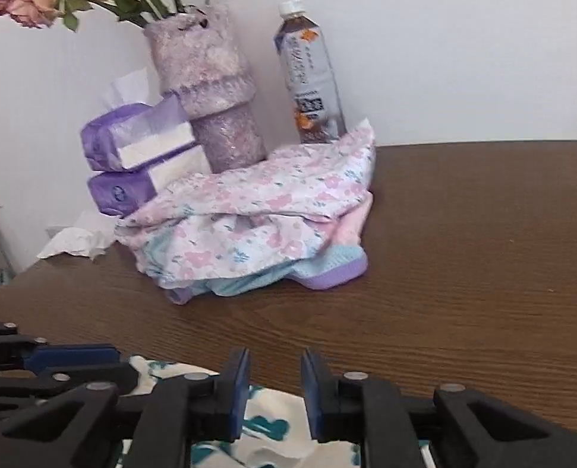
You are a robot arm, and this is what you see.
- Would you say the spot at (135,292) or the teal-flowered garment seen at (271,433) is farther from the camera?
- the spot at (135,292)
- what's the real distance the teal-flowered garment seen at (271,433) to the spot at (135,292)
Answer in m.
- 0.237 meters
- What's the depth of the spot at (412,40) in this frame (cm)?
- 50.3 centimeters
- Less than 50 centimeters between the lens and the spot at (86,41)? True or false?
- false
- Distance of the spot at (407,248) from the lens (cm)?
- 33.5 centimeters
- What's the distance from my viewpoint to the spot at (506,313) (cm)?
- 23.8 centimeters
